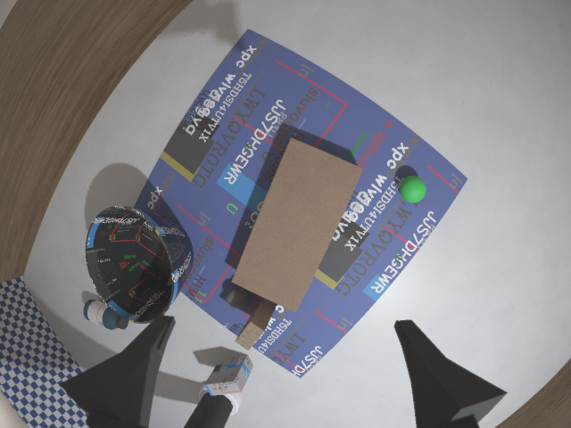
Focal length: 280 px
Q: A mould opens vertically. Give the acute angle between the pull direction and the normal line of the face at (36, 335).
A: 90°
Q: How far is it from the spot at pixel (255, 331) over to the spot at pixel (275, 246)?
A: 123 mm
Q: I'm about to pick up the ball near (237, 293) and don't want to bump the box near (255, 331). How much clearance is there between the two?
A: 19 mm
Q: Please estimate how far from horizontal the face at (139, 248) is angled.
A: 2°
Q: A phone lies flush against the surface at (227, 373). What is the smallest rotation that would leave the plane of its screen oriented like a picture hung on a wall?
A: 0°
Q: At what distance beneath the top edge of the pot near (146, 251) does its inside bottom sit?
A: 106 mm
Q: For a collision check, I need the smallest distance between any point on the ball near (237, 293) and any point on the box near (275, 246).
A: 16 mm
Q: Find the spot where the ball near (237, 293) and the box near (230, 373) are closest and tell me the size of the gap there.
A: 111 mm
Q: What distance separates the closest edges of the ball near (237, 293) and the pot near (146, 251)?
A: 70 mm
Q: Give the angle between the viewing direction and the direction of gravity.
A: 11°
